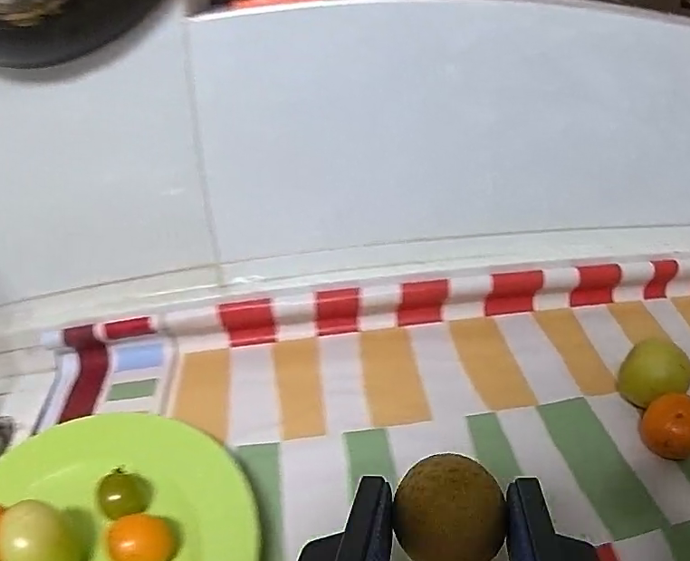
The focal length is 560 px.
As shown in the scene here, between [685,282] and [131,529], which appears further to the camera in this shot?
[685,282]

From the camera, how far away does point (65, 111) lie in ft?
1.156

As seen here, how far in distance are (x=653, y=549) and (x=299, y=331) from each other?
294 mm

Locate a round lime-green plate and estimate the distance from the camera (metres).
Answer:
(211, 462), 0.299 metres

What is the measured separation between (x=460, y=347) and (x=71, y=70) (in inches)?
13.83

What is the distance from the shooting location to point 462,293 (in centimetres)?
41.9

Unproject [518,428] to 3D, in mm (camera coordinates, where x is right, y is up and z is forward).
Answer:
(107, -91, 324)

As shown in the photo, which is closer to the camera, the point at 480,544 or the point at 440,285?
the point at 480,544

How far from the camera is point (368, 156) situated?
0.393 metres

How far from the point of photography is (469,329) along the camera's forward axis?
1.383 feet

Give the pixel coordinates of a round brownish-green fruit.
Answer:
[451,526]

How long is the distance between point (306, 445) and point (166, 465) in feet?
0.289

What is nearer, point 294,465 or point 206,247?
point 294,465

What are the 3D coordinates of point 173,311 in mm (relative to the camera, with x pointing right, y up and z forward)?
(-131, -20, 410)

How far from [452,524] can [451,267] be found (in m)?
0.337

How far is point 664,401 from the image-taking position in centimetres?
28.5

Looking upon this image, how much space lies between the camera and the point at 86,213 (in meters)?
0.391

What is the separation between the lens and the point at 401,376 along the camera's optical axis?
0.382m

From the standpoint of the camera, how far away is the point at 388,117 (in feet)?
1.246
